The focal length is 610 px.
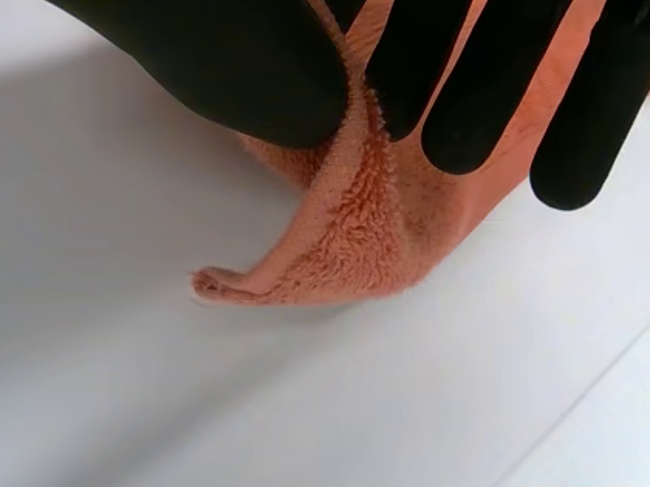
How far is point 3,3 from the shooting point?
0.554 feet

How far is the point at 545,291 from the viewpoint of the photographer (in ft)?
0.833

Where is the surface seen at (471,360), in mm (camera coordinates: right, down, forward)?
(56, 45, 233)

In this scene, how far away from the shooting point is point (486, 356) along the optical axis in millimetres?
237

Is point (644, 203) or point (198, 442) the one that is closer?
point (198, 442)

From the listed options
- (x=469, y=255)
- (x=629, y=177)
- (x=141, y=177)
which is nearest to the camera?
(x=141, y=177)

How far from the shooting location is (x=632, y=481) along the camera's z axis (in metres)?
0.268

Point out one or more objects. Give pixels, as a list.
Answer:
- towel (341,232)

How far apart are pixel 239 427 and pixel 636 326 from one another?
0.194 meters

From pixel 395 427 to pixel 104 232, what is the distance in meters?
0.116

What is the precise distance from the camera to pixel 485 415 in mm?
234

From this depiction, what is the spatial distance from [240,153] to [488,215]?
104 millimetres

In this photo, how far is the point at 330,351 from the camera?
207 millimetres

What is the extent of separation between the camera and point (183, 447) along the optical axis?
185mm

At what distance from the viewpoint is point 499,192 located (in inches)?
9.58

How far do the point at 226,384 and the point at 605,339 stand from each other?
17.4 centimetres

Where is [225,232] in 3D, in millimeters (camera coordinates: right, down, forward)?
(-31, -4, 194)

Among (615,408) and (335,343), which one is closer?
(335,343)
